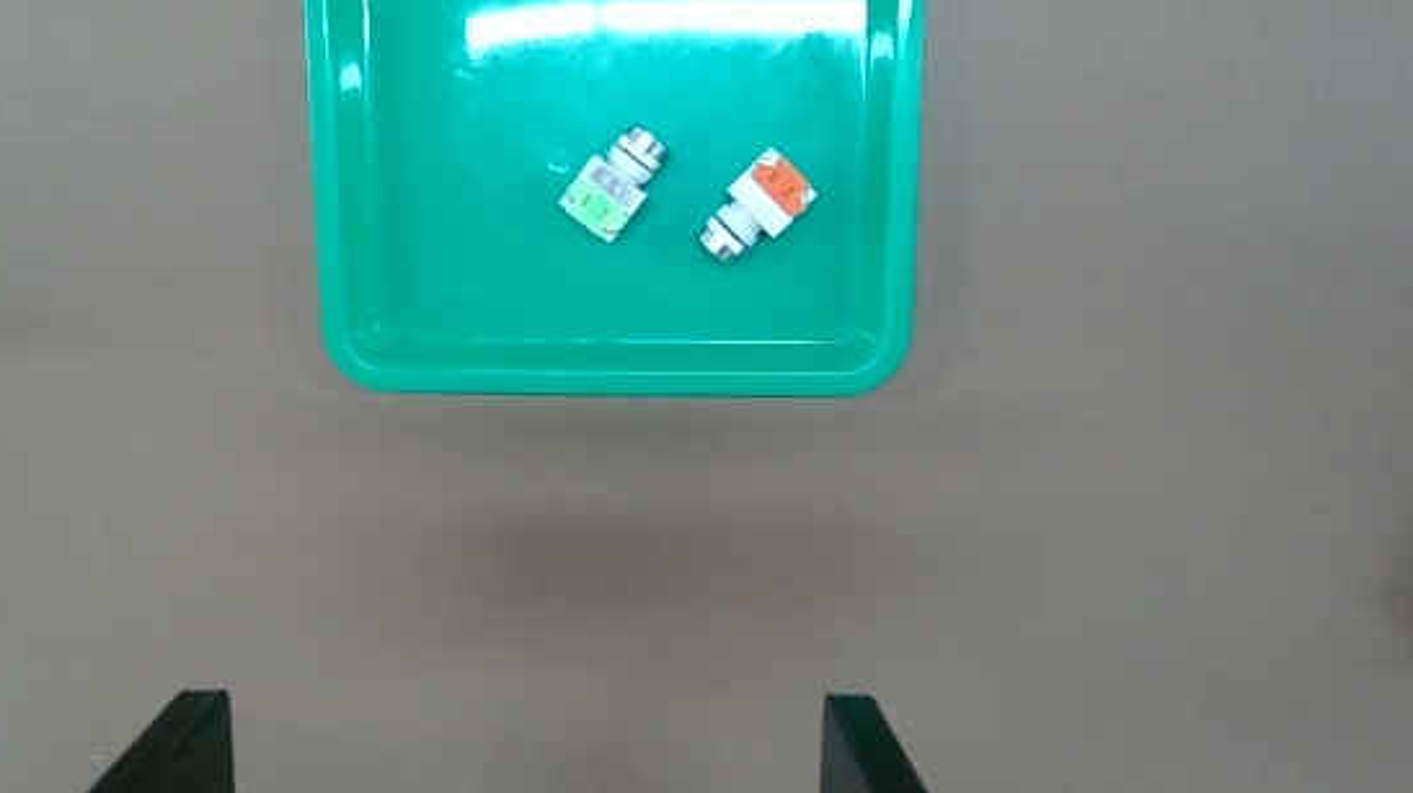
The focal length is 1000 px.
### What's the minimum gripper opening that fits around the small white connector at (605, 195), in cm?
~3.8 centimeters

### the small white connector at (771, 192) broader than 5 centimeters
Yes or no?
no

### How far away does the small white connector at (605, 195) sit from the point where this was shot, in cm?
~54.6 centimeters

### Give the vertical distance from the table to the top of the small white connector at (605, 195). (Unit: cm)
~2.9 centimeters

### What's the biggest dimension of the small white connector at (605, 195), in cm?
~5.8 centimeters

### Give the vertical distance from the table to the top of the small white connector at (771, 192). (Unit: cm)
~3.3 centimeters

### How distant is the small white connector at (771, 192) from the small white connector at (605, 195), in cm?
~8.9 centimeters

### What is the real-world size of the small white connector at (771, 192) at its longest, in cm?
~6.3 centimeters

